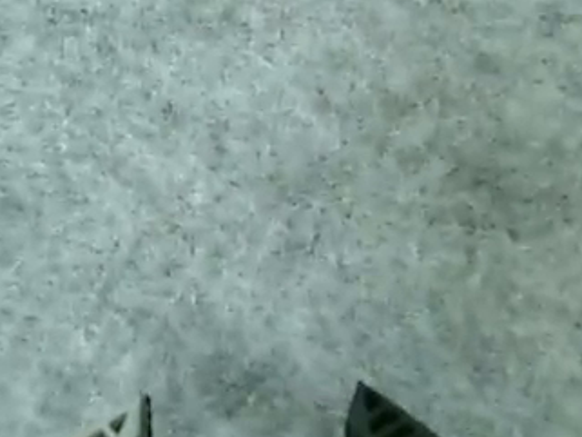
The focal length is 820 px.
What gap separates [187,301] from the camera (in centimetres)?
15.6

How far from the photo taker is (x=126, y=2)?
0.164 metres

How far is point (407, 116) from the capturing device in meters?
0.171

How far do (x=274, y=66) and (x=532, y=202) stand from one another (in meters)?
0.060

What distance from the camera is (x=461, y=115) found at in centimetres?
17.3

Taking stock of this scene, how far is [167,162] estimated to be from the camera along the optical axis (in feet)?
0.523

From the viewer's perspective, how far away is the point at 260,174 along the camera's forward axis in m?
0.162

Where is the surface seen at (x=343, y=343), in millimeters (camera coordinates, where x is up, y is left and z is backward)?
(-24, -10, -160)

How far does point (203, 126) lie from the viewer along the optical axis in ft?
0.532

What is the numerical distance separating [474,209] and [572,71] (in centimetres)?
3.8

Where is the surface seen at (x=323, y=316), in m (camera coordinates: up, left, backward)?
(-0.019, -0.006, -0.160)

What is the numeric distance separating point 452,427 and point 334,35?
0.082 metres

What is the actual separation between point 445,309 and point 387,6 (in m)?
0.063

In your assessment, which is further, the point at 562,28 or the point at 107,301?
the point at 562,28

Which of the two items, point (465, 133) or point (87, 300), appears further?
point (465, 133)

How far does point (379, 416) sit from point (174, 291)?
0.051m

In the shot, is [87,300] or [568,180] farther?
[568,180]

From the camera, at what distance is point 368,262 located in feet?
0.536

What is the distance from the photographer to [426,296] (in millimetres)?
165

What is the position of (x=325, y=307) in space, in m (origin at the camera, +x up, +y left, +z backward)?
(-0.017, -0.007, -0.160)

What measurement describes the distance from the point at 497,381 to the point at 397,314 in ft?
0.079
